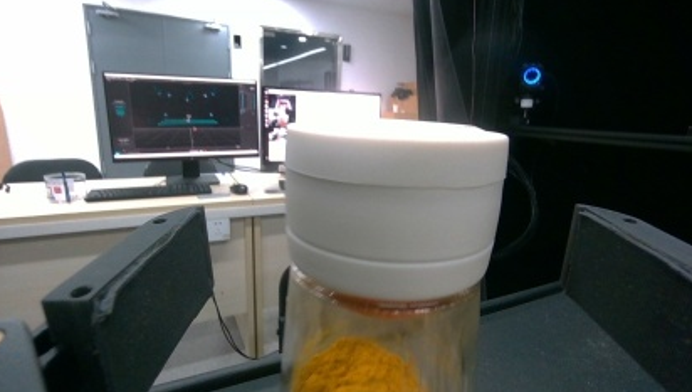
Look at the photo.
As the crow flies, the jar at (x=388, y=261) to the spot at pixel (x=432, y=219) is 1.4 cm.
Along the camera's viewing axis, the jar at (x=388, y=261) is 8.8 cm out.
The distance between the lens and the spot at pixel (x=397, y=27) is 376.9 cm.
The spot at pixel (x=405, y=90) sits 382.7 cm from the camera.
